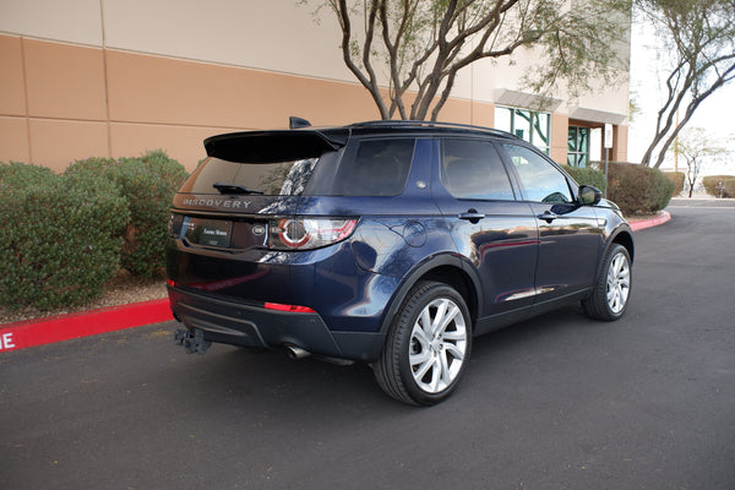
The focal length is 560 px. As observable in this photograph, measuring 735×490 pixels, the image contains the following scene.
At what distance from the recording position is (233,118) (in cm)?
1091

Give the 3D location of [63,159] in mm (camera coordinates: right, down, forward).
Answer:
(-4821, -1348, 8930)

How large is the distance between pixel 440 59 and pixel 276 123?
11.5 feet

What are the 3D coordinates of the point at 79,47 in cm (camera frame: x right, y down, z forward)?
(-456, -313, 891)

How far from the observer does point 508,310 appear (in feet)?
13.9

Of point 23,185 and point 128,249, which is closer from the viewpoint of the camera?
point 23,185

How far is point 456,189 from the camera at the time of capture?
12.6 ft

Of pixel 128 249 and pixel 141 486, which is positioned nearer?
pixel 141 486

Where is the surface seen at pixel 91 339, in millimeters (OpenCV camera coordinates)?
(-2518, 866, 5141)

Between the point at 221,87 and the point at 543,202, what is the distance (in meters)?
7.83

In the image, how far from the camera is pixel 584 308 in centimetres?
555

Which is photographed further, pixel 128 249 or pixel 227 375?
pixel 128 249

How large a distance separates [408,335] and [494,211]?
123 cm

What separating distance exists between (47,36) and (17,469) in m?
7.85

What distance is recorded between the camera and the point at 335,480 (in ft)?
9.04

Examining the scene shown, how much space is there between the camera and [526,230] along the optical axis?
14.2ft

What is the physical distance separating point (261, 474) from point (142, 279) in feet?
15.0

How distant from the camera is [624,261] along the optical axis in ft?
18.7

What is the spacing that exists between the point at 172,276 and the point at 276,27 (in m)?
8.84

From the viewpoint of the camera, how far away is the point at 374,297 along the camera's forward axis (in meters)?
3.20

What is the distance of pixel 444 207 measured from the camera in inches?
145

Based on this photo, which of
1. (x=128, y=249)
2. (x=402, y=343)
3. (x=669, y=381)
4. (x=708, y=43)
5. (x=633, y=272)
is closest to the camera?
(x=402, y=343)

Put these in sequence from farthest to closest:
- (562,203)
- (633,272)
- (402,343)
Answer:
(633,272) → (562,203) → (402,343)
